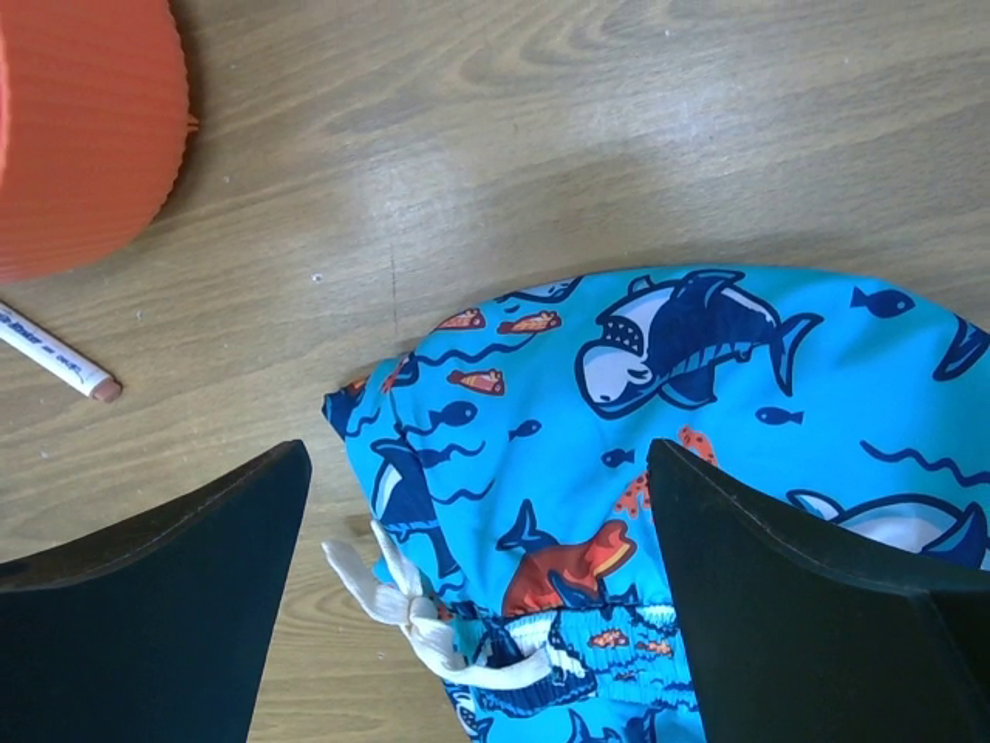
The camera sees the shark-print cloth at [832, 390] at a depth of 0.184 metres.
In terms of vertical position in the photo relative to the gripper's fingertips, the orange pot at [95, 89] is further up.
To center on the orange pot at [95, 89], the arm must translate left.
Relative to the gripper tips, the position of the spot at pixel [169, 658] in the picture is lower.
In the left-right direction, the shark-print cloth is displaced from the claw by 0.108 metres to the right.
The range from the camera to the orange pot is 0.171 metres.
